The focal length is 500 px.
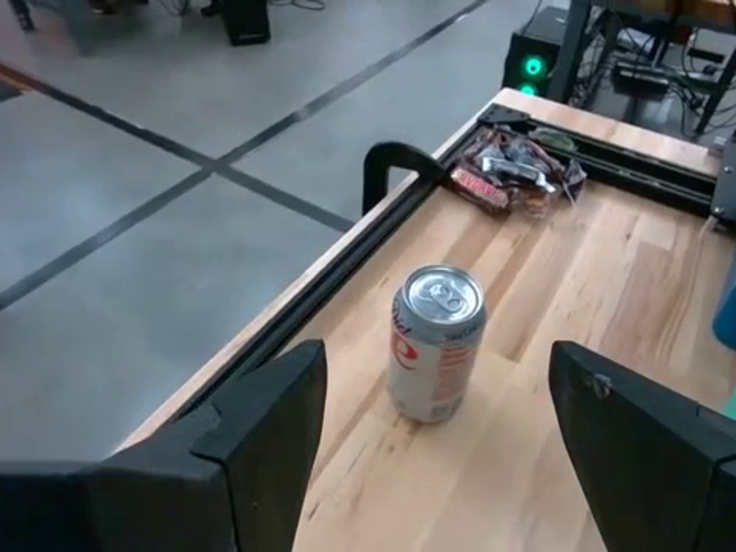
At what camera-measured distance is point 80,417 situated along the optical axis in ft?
4.478

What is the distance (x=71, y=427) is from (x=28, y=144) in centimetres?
158.9

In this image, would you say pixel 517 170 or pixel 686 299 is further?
pixel 517 170

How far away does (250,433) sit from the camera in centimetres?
6.6

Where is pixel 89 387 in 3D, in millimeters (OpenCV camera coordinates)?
(-777, 312, 1431)

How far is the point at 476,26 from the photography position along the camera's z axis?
3549 millimetres

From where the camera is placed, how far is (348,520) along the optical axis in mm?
347

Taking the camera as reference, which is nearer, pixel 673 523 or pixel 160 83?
pixel 673 523

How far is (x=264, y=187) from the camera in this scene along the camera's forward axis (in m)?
2.120

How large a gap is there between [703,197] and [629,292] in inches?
8.03

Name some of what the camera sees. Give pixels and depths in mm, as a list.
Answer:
- can [436,344]: 321 mm

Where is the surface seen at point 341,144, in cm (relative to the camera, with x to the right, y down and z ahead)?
(-12.4, -62.4, 238.6)

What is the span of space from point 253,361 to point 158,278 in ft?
4.778

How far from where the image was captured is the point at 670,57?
2.458 m

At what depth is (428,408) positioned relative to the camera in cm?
37.6

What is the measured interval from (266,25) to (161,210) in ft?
5.877

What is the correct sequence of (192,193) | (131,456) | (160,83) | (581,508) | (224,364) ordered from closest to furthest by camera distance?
(131,456), (581,508), (224,364), (192,193), (160,83)

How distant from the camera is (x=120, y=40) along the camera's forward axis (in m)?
3.211
